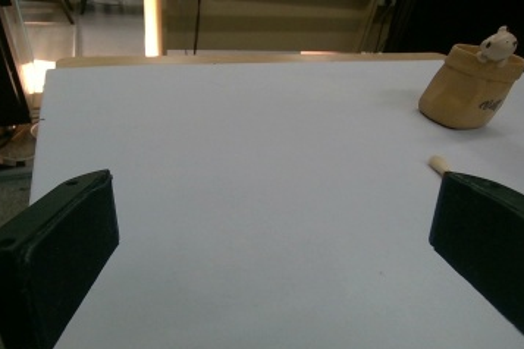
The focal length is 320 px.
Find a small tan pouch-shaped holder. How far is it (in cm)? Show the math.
Location: (464, 96)
Edge pixels: (442, 66), (501, 104)
Size in pixels = √((501 − 442)² + (104 − 66)²) = 70 px
Actual size ≈ 7.6 cm
Depth = focal length × actual size / size in pixels = 320 × 7.6 / 70 = 34.7 cm
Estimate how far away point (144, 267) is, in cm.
17.4
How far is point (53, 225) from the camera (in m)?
0.06
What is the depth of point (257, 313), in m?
0.16
